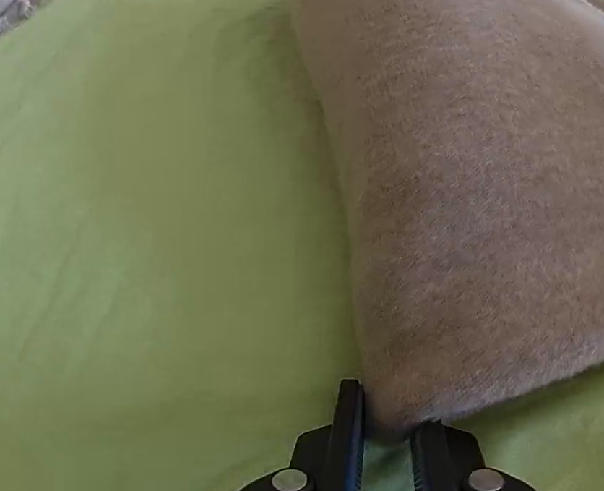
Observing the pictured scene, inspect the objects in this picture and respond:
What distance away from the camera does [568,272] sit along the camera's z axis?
10.2 cm

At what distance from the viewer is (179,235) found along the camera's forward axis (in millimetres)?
166

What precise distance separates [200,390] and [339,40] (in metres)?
0.12

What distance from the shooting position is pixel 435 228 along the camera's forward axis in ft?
0.35

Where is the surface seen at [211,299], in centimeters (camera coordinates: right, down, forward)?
(-3.0, 1.7, 14.7)

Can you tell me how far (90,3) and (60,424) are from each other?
1.277ft

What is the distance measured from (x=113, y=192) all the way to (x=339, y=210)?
0.10 m

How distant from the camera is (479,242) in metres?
0.11

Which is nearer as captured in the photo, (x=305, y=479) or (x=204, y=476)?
(x=305, y=479)

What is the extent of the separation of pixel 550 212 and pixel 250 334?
9.5cm

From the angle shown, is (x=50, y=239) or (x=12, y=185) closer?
(x=50, y=239)

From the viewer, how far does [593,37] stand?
0.477 feet

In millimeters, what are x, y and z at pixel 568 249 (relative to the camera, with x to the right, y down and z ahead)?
(70, 0, 104)

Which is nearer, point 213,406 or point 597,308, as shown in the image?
point 597,308

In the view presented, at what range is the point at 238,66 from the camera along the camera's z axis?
9.39 inches

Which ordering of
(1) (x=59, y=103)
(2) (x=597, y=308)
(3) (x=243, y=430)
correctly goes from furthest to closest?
(1) (x=59, y=103), (3) (x=243, y=430), (2) (x=597, y=308)

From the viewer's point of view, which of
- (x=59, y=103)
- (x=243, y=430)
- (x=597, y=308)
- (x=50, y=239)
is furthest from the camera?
(x=59, y=103)

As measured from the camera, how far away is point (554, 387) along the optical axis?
0.366 feet

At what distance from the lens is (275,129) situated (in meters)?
0.20

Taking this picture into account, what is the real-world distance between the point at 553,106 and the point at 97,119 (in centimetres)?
21.8

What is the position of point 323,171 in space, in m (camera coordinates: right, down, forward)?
(0.008, -0.030, 0.179)

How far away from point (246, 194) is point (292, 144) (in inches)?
1.32

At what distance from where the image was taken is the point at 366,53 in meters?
0.13
